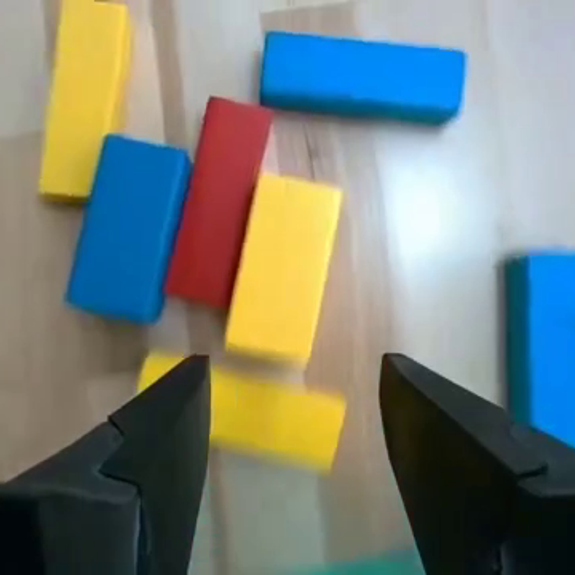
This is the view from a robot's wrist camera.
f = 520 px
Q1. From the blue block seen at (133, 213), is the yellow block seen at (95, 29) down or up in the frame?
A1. Up.

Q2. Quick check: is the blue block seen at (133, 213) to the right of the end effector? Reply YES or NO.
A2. NO.

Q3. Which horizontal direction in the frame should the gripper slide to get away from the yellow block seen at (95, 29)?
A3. Right.

